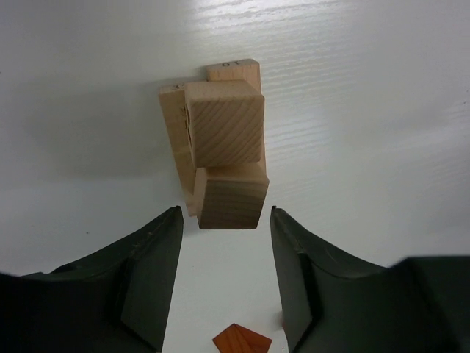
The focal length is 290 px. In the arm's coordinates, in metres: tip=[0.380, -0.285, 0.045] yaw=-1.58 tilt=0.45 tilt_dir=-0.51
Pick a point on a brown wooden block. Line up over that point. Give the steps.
Brown wooden block: pixel (225, 110)
Spot straight below the gripper: (224, 212)
Gap right in the picture ≈ -0.001 m
Gap up in the picture ≈ 0.056 m
Picture right, in the arm's axes = (cos(yaw), sin(yaw)) = (cos(-1.58), sin(-1.58)) = (-0.009, -1.000)
Picture up, in the arm's axes = (-sin(yaw), cos(yaw)) = (1.000, -0.009)
Move = gap right × picture right + gap up × picture up = -0.001 × (-0.009, -1.000) + 0.056 × (1.000, -0.009) = (0.056, 0.000) m
Target = tip + move = (0.380, -0.285) + (0.056, 0.000) = (0.436, -0.285) m
Distance to move = √(0.056² + 0.000²) = 0.056 m
Lined up already (within 0.02 m)? 0.056 ≥ 0.02, so no
